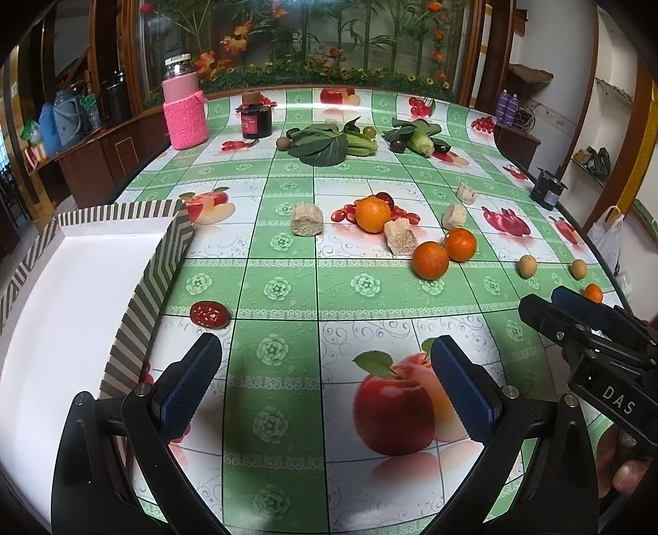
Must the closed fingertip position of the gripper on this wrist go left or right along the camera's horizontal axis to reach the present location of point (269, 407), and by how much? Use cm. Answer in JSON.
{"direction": "left", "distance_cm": 3.2}

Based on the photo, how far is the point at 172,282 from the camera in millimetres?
188

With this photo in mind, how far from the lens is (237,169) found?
32.1 cm

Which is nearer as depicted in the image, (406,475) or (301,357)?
(406,475)

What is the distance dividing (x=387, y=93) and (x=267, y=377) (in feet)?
1.971

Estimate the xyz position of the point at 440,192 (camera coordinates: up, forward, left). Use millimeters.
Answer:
(103, 307, -155)

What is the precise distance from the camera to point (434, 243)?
0.632 ft

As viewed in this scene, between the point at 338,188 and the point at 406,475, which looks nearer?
the point at 406,475

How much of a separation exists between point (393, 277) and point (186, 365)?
16.7 cm

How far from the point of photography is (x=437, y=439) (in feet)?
0.385

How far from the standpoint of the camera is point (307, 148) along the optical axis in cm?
34.4

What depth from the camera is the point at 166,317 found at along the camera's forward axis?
164 mm

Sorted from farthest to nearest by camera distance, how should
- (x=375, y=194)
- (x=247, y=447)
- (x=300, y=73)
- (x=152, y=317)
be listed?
(x=300, y=73) → (x=375, y=194) → (x=152, y=317) → (x=247, y=447)

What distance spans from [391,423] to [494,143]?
0.711 m

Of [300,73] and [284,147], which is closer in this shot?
[284,147]

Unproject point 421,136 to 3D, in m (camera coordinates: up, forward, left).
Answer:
(0.232, 0.378, -0.167)

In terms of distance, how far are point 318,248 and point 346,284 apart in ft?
0.148

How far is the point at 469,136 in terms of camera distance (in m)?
0.506

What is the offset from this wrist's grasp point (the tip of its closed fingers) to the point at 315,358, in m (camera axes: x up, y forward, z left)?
(-0.022, 0.023, 0.007)

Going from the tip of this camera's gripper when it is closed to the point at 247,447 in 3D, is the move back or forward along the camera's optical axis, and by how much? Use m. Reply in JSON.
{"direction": "back", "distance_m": 0.018}

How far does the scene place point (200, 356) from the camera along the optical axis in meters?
0.088

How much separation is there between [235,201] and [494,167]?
20.03 inches

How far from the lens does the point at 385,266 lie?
0.696 feet

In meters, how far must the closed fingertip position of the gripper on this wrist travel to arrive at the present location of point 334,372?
0.034

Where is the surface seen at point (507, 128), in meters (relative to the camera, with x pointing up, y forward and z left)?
(0.817, 1.024, -1.056)

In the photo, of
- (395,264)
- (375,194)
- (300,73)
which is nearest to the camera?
(395,264)

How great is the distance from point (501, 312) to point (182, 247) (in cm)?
28.5
